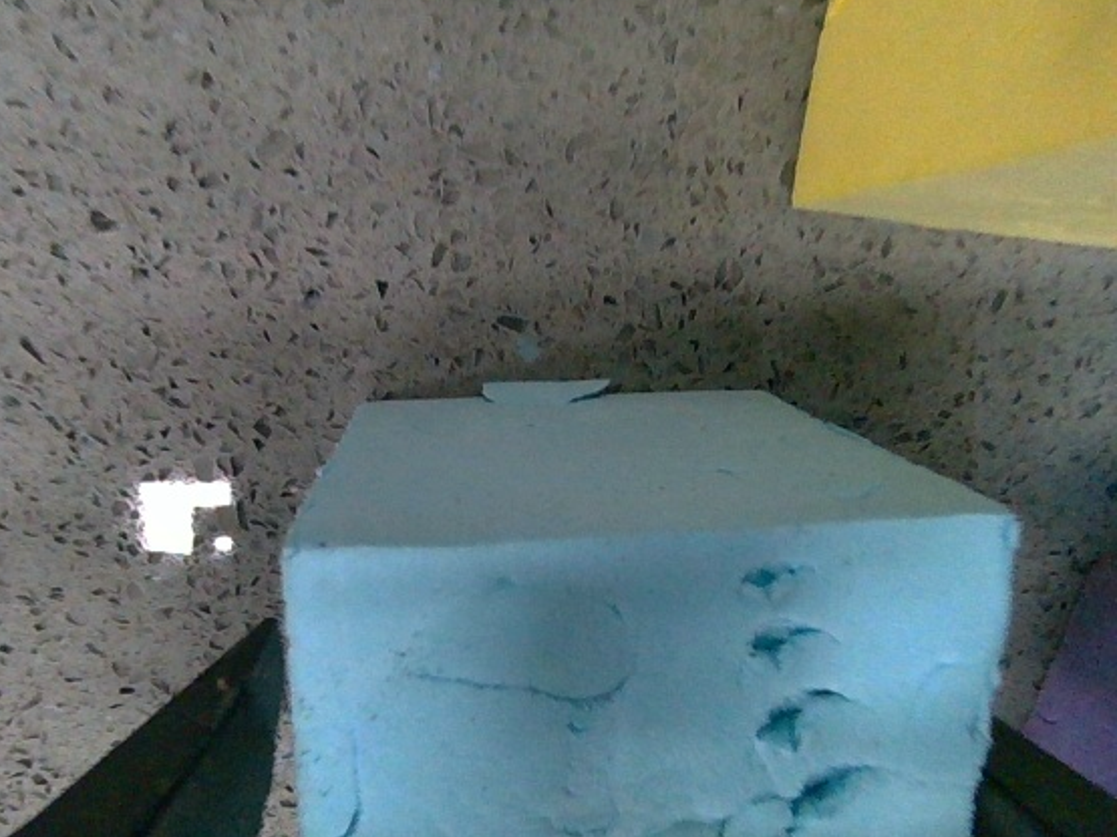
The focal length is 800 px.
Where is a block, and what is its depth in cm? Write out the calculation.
Position in the image: (645, 656)
Edges: (288, 657), (997, 657)
Size in the image = 997 - 288 = 709 px
Real size ≈ 5.7 cm
Depth = focal length × real size / size in the image = 800 × 5.7 / 709 = 6.4 cm
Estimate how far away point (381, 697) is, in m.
0.06
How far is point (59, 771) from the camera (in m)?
0.13
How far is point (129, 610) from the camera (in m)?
0.12
